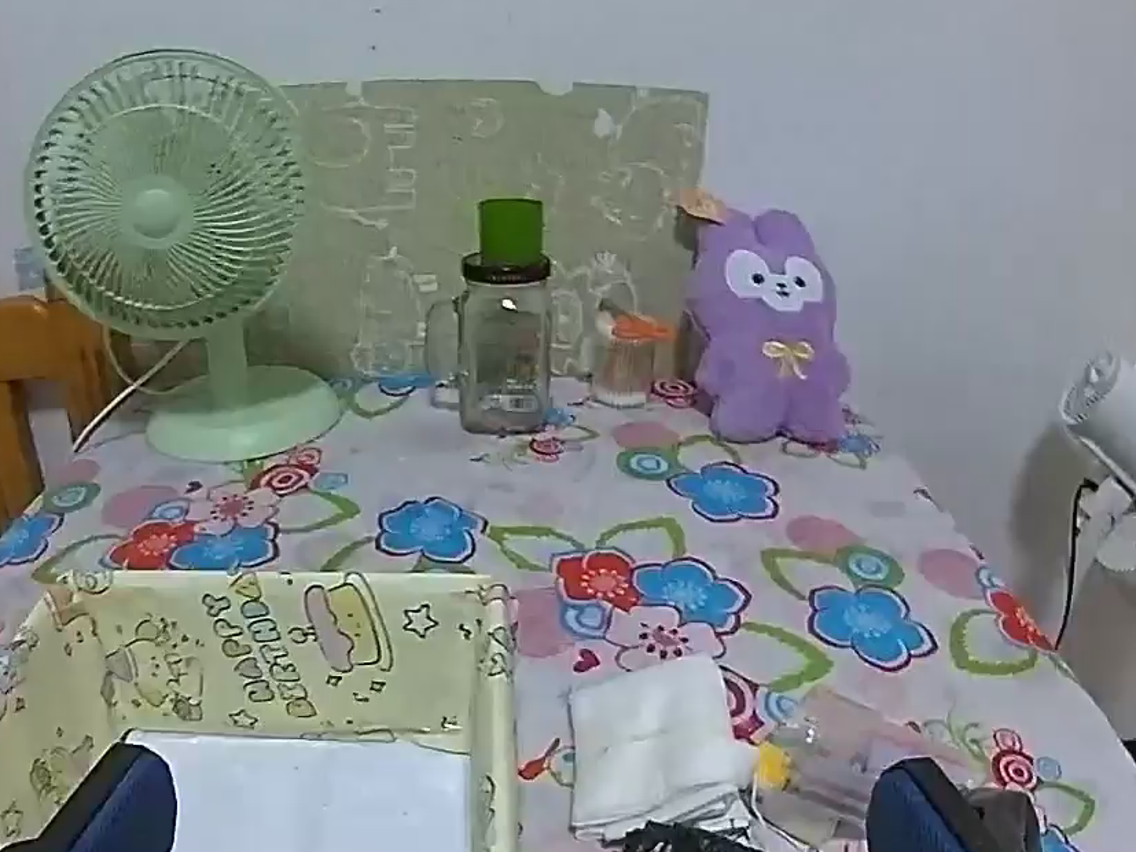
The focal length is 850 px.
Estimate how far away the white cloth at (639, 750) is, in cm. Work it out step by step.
True size: about 6.9 cm
Opposite edges: (575, 767), (731, 727)
Size in the image = sqrt((731 - 575)^2 + (767 - 727)^2) = 161 px
Distance from the camera = focal length * true size / size in the image = 850 * 6.9 / 161 = 36.4 cm
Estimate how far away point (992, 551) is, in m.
0.942
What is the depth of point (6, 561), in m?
0.515
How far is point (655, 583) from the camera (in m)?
0.510
